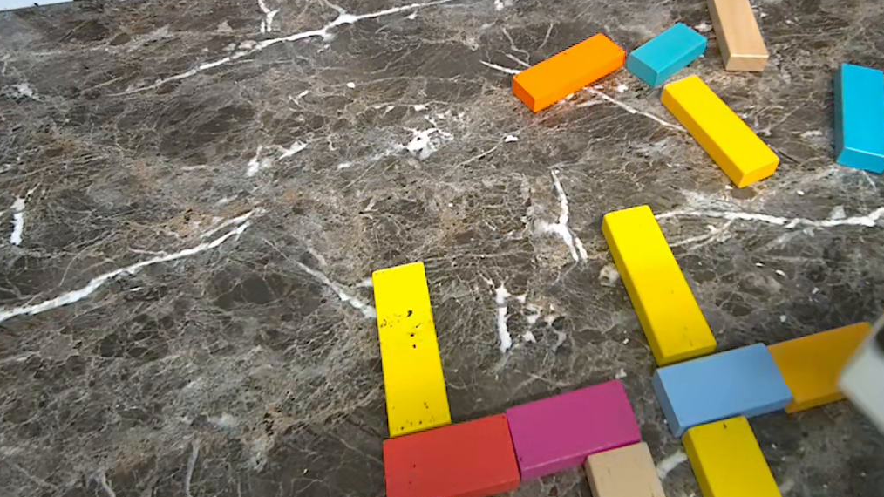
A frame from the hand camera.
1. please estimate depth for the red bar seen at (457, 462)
27cm
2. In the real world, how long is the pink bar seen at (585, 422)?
6cm
